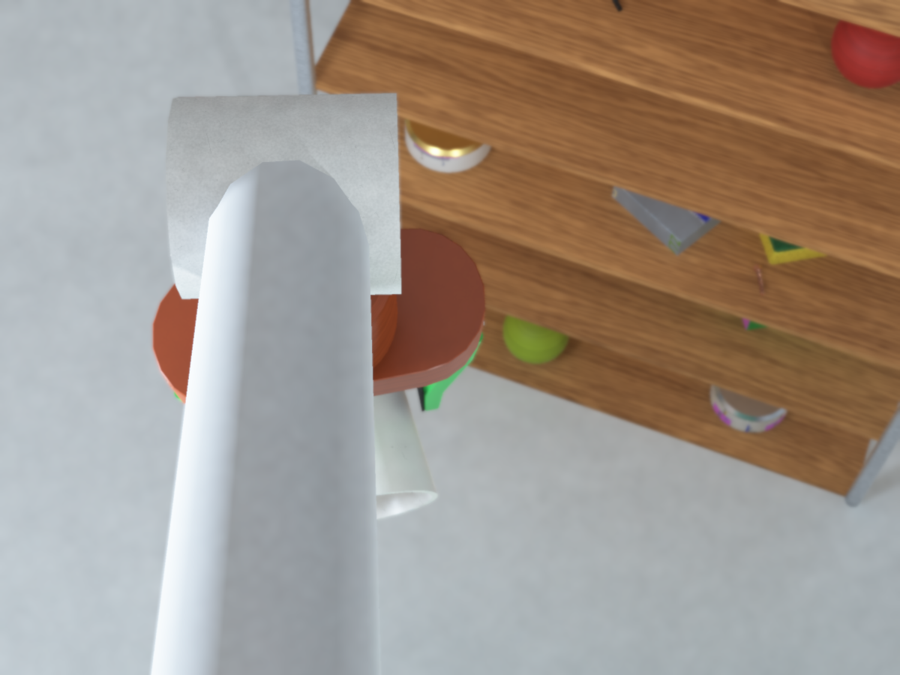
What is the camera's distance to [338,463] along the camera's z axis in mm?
360

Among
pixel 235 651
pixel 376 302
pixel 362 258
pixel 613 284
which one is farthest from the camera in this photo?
pixel 613 284

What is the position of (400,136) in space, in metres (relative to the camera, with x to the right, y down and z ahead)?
(-0.048, -0.196, 1.565)

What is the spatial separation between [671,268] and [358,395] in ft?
3.726

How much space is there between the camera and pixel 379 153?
46.2cm

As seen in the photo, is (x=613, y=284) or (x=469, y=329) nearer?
(x=469, y=329)

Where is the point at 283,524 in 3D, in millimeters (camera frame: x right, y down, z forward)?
(-35, 39, 335)

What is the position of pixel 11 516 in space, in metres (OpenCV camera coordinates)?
(-0.457, 0.187, 1.674)

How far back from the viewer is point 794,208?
136.6 centimetres

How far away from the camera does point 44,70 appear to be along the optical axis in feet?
6.412

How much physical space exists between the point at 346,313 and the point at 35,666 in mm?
1290

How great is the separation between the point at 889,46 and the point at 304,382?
931 millimetres

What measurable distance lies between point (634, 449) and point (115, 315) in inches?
23.37

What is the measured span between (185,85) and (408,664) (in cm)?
77.0

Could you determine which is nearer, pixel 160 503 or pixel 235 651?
pixel 235 651

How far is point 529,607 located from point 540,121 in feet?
1.702

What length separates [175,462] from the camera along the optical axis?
1707 mm

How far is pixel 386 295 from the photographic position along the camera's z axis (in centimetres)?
55.8

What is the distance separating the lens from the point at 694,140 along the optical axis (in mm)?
1398

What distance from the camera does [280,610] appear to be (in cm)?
31.5

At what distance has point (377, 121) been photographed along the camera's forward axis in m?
0.467

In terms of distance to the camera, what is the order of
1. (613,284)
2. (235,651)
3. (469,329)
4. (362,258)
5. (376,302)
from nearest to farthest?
(235,651), (362,258), (376,302), (469,329), (613,284)

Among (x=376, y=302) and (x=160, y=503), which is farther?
(x=160, y=503)
